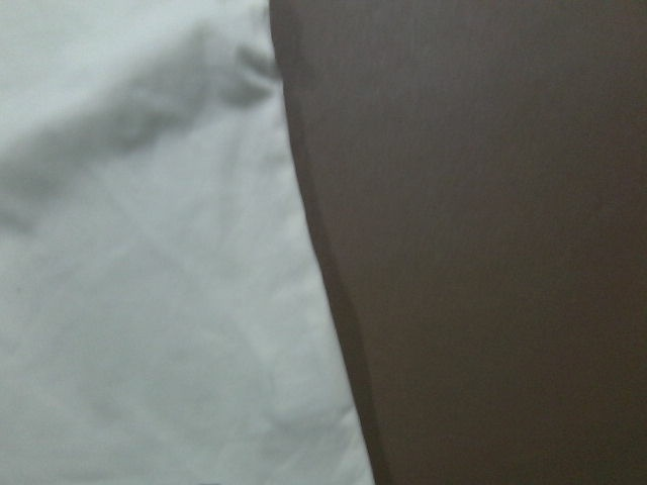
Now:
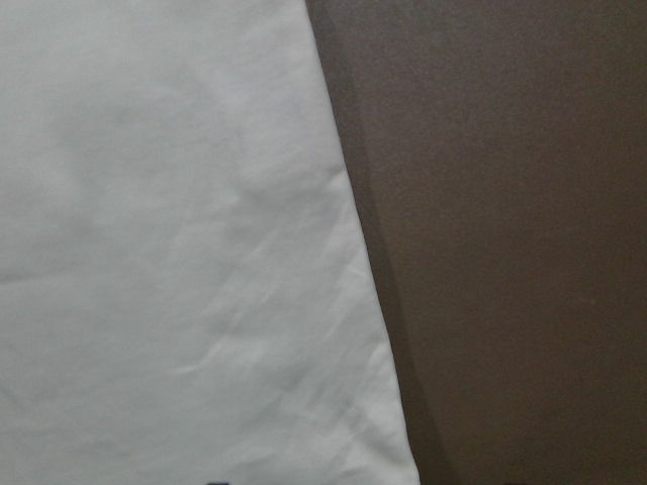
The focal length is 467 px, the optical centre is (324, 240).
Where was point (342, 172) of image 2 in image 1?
[350, 409]
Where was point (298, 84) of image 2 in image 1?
[317, 337]
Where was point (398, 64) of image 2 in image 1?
[397, 322]
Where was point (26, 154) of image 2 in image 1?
[109, 382]
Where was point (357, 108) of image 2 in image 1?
[363, 357]
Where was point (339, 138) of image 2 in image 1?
[348, 382]
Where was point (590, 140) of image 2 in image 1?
[551, 393]
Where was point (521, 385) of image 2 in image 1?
out of view
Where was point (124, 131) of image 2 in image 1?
[183, 368]
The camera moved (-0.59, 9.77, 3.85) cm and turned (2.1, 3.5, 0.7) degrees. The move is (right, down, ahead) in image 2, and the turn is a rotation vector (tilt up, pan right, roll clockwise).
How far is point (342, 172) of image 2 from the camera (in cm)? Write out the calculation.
In image 1: (350, 409)
Lens distortion: small
With the camera's turn undone = (350, 409) rotated by (-2.1, -3.5, -0.7) degrees = (324, 428)
Shift in y = 428 − 172 = 256 px
Pixels from centre = 428 − 240 = 188 px
Depth = (focal length × move down − pixels from centre × move ahead) ÷ shift = (467 × 9.77 − 188 × 3.85) ÷ 256 = (4562.59 − 723.8) ÷ 256 = 3838.79 ÷ 256 = 15.0 cm
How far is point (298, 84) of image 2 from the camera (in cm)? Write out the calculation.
In image 1: (317, 337)
Lens distortion: small
With the camera's turn undone = (317, 337) rotated by (-2.1, -3.5, -0.7) degrees = (290, 356)
Shift in y = 356 − 84 = 272 px
Pixels from centre = 356 − 240 = 116 px
Depth = (focal length × move down − pixels from centre × move ahead) ÷ shift = (467 × 9.77 − 116 × 3.85) ÷ 272 = (4562.59 − 446.6) ÷ 272 = 4115.99 ÷ 272 = 15.1 cm
